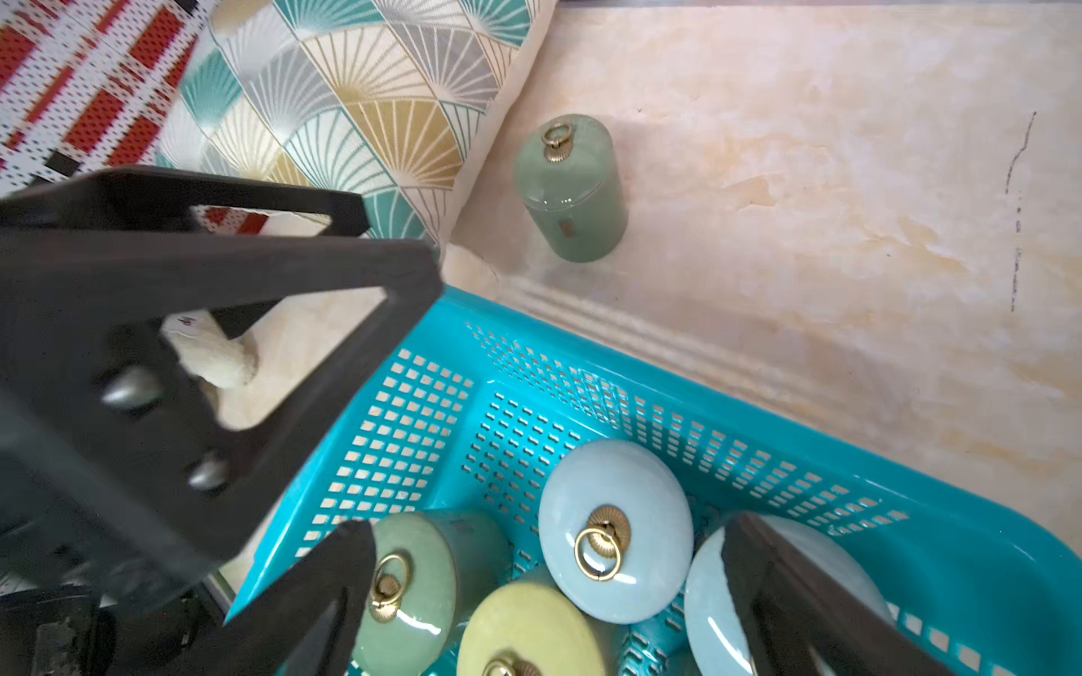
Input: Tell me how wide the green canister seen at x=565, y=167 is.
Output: approximately 7.6 cm
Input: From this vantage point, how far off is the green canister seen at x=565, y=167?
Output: approximately 28.1 cm
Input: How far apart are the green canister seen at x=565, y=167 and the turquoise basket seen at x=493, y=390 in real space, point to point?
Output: approximately 18.3 cm
